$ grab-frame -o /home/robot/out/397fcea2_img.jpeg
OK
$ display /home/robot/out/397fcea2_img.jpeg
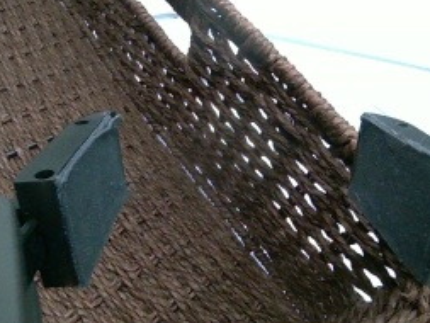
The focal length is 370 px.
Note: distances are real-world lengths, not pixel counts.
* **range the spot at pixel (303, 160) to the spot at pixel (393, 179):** 2.3 inches
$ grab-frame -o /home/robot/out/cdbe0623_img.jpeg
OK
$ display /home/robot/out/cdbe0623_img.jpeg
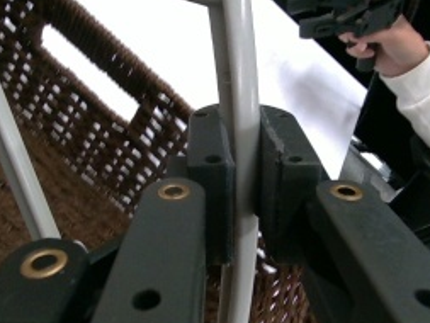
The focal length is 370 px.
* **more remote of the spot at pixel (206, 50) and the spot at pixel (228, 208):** the spot at pixel (206, 50)
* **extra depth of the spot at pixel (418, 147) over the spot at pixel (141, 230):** 20.1 inches
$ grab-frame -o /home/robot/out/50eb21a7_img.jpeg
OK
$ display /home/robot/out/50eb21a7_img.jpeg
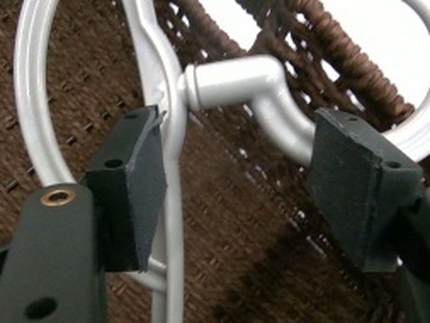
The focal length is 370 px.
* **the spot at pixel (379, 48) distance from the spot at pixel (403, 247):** 9.0 inches
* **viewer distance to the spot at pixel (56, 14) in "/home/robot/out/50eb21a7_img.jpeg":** 8.4 inches
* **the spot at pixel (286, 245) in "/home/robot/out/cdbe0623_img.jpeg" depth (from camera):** 3.5 inches
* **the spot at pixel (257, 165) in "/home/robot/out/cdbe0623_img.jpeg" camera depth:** 4.0 inches
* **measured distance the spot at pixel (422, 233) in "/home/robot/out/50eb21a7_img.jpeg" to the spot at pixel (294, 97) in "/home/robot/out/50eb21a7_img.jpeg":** 3.2 inches
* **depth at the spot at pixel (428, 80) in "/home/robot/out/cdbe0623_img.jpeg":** 20.6 inches
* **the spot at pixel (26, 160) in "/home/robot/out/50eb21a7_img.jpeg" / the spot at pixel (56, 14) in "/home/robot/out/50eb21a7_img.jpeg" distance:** 3.4 inches
